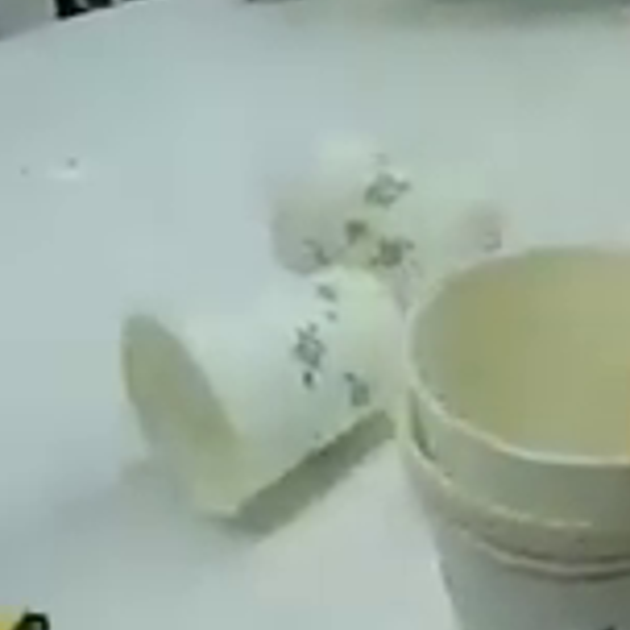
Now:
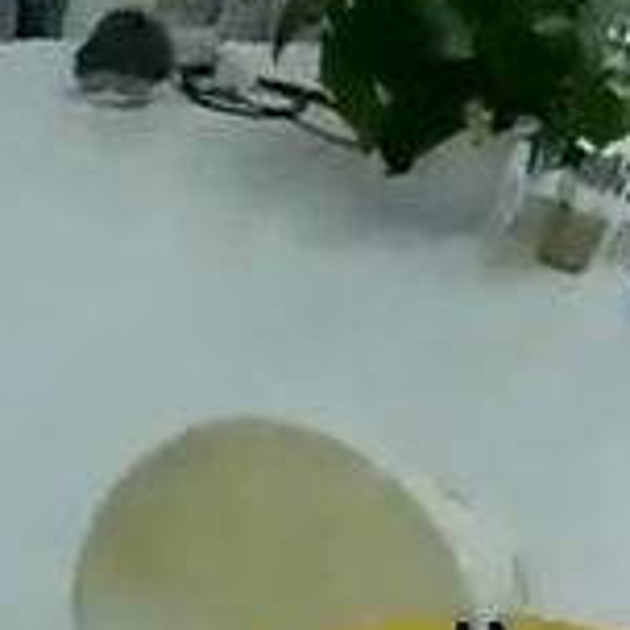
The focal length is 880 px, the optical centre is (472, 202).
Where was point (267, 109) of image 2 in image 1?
out of view
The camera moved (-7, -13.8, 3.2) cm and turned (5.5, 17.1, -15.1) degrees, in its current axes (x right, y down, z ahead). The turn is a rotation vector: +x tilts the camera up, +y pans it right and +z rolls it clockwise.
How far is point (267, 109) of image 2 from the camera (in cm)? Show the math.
Match in image 1: out of view, so can't triangulate
Estimated depth ~ 109.4 cm
